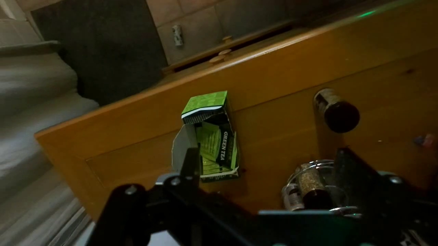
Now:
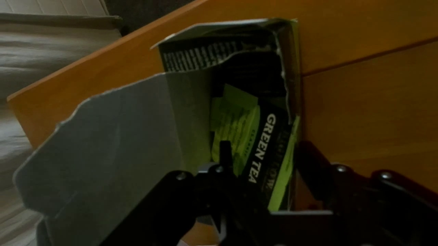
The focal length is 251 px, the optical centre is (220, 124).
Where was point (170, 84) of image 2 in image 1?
[187, 126]
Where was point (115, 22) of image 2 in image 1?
[53, 46]
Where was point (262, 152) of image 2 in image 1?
[224, 146]
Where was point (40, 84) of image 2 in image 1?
[70, 124]
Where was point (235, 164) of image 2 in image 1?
[213, 154]
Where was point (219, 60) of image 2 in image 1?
[206, 117]
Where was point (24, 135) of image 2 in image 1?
out of view
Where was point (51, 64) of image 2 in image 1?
[3, 95]
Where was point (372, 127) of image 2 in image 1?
[263, 130]
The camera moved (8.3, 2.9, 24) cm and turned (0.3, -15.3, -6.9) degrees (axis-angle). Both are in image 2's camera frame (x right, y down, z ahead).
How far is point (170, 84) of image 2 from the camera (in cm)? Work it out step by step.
Match in image 1: (187, 126)
Lens distortion: small
Corrected for the turn = (187, 126) rotated by (-0.3, 15.3, 6.9) degrees = (254, 127)
Disparity in x = 254 − 170 = 84 px
Pixels from centre = 254 − 220 = 34 px
Depth = (focal length × move right − pixels from centre × move ahead) ÷ disparity = (251 × 8.3 − 34 × 24) ÷ 84 = (2083.3 − 816) ÷ 84 = 1267.3 ÷ 84 = 15.1 cm
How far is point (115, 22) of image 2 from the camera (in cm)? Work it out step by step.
Match in image 1: (53, 46)
Lens distortion: small
Corrected for the turn = (53, 46) rotated by (-0.3, 15.3, 6.9) degrees = (146, 43)
Disparity in x = 146 − 115 = 31 px
Pixels from centre = 146 − 220 = -74 px
Depth = (focal length × move right − pixels from centre × move ahead) ÷ disparity = (251 × 8.3 − (-74) × 24) ÷ 31 = (2083.3 − (-1776)) ÷ 31 = 3859.3 ÷ 31 = 124.5 cm
